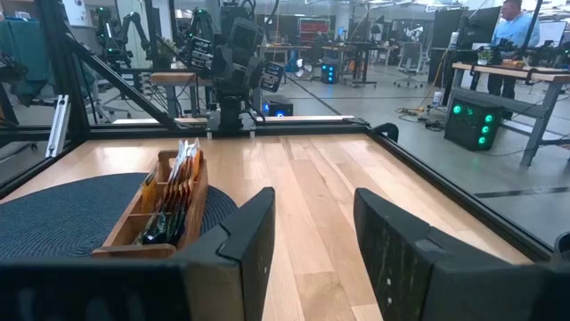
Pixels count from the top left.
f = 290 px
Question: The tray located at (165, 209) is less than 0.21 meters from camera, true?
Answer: No

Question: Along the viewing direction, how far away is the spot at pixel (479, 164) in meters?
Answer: 2.70 meters

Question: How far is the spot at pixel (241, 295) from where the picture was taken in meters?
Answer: 0.06 meters

